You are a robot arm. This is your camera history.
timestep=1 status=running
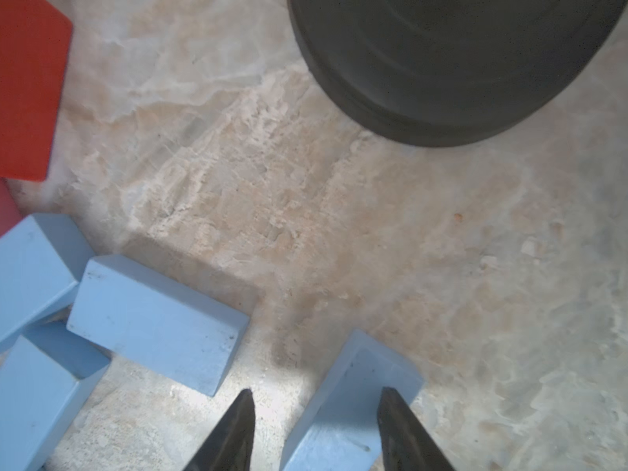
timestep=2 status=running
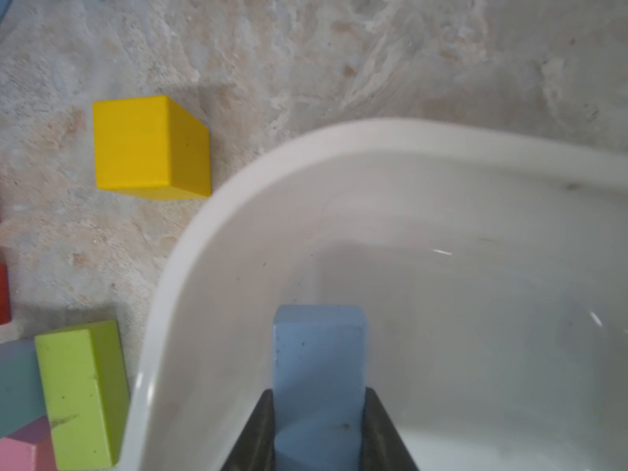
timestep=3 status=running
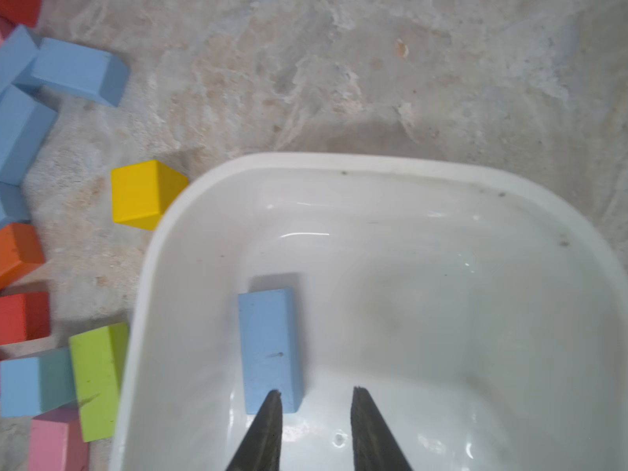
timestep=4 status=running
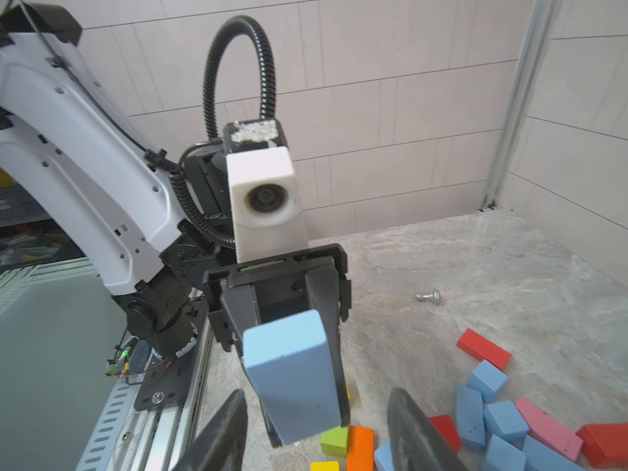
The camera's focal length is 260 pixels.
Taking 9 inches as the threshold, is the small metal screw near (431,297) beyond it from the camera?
Yes.
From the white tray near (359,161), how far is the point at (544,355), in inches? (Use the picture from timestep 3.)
4.1 inches.
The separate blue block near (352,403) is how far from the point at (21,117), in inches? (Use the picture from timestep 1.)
6.1 inches.
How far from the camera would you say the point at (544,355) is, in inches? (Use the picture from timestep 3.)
4.0 inches.
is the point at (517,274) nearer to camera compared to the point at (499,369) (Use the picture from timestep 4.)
No.
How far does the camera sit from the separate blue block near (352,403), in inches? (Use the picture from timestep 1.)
3.7 inches.
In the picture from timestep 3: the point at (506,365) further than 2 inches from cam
Yes.
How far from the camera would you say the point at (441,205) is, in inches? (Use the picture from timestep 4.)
29.4 inches.
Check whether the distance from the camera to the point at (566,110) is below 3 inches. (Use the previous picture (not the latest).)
No.
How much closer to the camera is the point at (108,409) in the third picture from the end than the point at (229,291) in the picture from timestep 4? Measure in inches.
1.9 inches.
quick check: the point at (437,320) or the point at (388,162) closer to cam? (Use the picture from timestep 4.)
The point at (437,320).
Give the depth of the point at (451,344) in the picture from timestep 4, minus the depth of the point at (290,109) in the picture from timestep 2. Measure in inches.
11.0 inches.
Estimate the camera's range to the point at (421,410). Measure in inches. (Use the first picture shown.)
4.4 inches.
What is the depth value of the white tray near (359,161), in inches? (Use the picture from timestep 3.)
3.7 inches.
